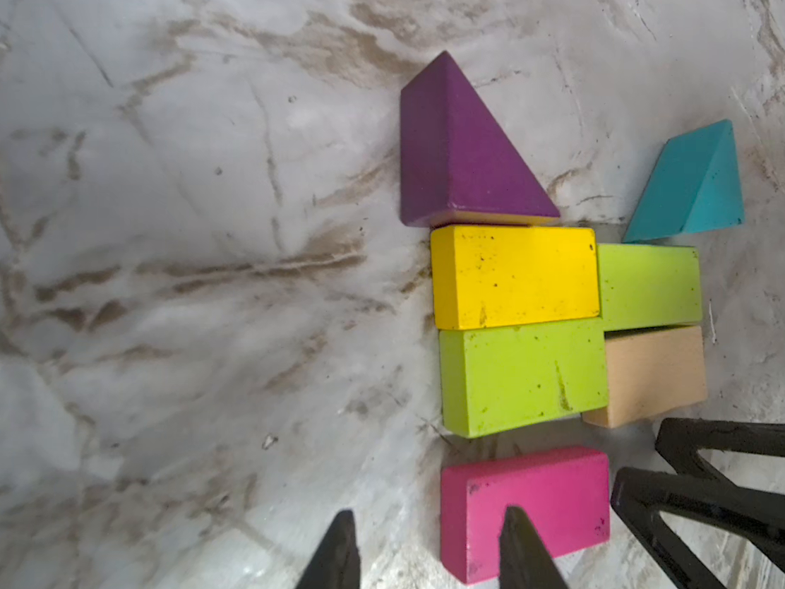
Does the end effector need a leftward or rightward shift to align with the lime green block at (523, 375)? right
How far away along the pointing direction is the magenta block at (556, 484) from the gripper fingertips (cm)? 4.5 centimetres
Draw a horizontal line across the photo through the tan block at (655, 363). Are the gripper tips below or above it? below
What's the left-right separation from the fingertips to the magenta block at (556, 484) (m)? right: 0.041 metres
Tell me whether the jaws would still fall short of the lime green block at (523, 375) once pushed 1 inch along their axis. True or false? true
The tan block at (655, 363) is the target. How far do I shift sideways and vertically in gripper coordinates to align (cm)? right: 8.7 centimetres, down: 2.7 centimetres
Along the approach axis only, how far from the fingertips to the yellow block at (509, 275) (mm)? 71 millimetres
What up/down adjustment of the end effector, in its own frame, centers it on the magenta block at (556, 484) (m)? down: 0.041 metres
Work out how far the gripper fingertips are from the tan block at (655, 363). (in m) 0.124 metres
